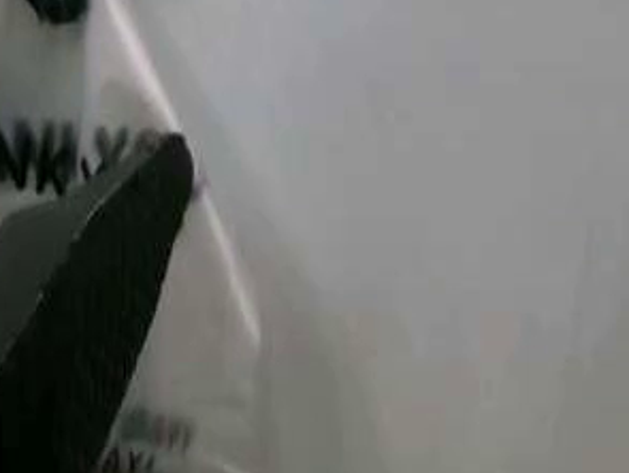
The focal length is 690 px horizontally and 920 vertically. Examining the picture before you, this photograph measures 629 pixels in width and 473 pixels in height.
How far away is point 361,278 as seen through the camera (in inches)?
20.49

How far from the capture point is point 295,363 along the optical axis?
1.741 feet

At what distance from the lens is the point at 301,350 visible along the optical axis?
1.737 ft

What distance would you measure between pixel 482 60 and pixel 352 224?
132 millimetres

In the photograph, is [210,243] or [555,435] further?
[555,435]

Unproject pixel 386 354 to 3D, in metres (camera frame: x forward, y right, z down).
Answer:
(0.529, 0.056, 0.066)

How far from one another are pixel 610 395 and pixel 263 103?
0.317 m

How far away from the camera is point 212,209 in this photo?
0.467 metres

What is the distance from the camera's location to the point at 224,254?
1.521ft

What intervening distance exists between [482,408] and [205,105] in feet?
0.882

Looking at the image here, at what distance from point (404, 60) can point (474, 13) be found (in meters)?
0.058

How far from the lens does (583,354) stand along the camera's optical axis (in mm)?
527

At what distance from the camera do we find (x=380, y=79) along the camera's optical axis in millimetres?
498

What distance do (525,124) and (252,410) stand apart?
0.807 feet

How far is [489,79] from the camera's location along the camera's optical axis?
0.496 meters

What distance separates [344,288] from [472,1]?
0.606ft

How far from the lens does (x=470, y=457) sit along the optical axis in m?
0.540

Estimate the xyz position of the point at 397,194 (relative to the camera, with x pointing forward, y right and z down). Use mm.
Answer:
(511, 62, -23)

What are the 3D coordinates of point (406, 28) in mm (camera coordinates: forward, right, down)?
(492, 67, -113)
